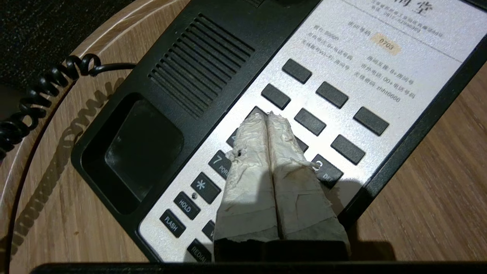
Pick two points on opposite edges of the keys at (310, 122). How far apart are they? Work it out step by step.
Physical size: about 1.5 cm
Endpoints: (298, 113), (322, 131)
Size in pixels = sqrt((322 - 298)^2 + (131 - 113)^2) = 30 px
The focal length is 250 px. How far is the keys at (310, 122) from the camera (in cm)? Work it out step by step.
Distance = focal length * physical size / size in pixels = 250 * 1.5 / 30 = 12.5 cm
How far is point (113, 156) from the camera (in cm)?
16.5
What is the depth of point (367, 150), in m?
0.12
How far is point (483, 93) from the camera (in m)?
0.15
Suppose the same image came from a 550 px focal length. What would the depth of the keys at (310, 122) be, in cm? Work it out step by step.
Distance = focal length * physical size / size in pixels = 550 * 1.5 / 30 = 27.5 cm
